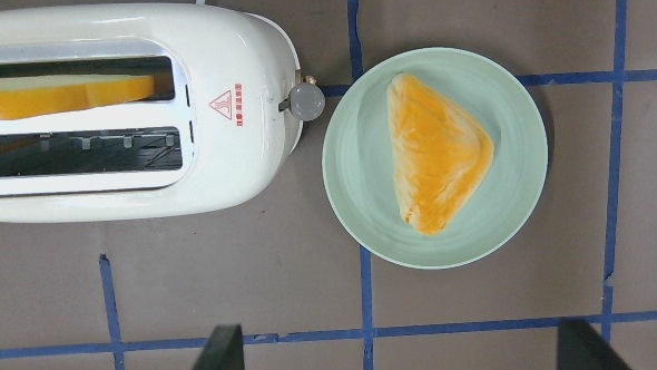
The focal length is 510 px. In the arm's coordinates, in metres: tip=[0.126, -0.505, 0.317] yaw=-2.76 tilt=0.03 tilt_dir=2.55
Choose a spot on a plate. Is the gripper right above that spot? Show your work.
Plate: at (358, 163)
Spot straight below the gripper: (366, 168)
Offset right in the image ≈ -0.008 m
Offset up in the image ≈ 0.005 m
Image right, in the arm's axes = (cos(yaw), sin(yaw)) = (cos(-2.76), sin(-2.76)) = (-0.928, -0.372)
Image up, in the arm's axes = (-sin(yaw), cos(yaw)) = (0.372, -0.928)
Move = offset right × image right + offset up × image up = -0.008 × (-0.928, -0.372) + 0.005 × (0.372, -0.928) = (0.009, -0.002) m
Target = tip + move = (0.126, -0.505) + (0.009, -0.002) = (0.135, -0.507) m
Length of the move = √(0.009² + (-0.002)²) = 0.009 m
Lined up (within 0.02 m)? 0.009 < 0.02, so yes
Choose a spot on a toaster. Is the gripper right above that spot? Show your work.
Toaster: at (196, 146)
Spot straight below the gripper: (366, 168)
Offset right in the image ≈ -0.107 m
Offset up in the image ≈ 0.042 m
Image right, in the arm's axes = (cos(yaw), sin(yaw)) = (cos(-2.76), sin(-2.76)) = (-0.928, -0.372)
Image up, in the arm's axes = (-sin(yaw), cos(yaw)) = (0.372, -0.928)
Move = offset right × image right + offset up × image up = -0.107 × (-0.928, -0.372) + 0.042 × (0.372, -0.928) = (0.115, 0.001) m
Target = tip + move = (0.126, -0.505) + (0.115, 0.001) = (0.241, -0.504) m
Length of the move = √(0.115² + 0.001²) = 0.115 m
Lined up (within 0.02 m)? 0.115 ≥ 0.02, so no
